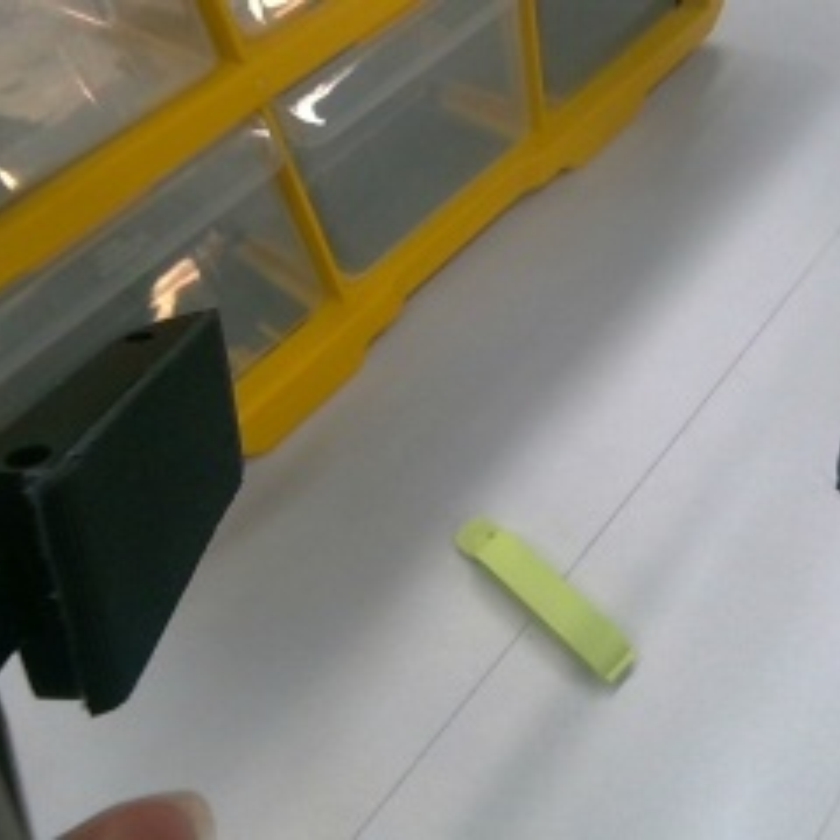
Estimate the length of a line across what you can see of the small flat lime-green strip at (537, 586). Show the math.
Actual size ≈ 6.8 cm
Edge pixels: (470, 523), (629, 672)
Size in pixels = √((629 − 470)² + (672 − 523)²) = 218 px
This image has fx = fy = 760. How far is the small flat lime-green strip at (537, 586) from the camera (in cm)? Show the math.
Distance from the camera = focal length × actual size ÷ size in pixels = 760 × 6.8 ÷ 218 = 23.7 cm
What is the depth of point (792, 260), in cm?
30.1
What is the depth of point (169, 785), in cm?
21.6
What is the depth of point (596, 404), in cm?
27.4
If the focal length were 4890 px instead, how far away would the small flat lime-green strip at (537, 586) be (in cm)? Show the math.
Distance from the camera = focal length × actual size ÷ size in pixels = 4890 × 6.8 ÷ 218 = 152.5 cm
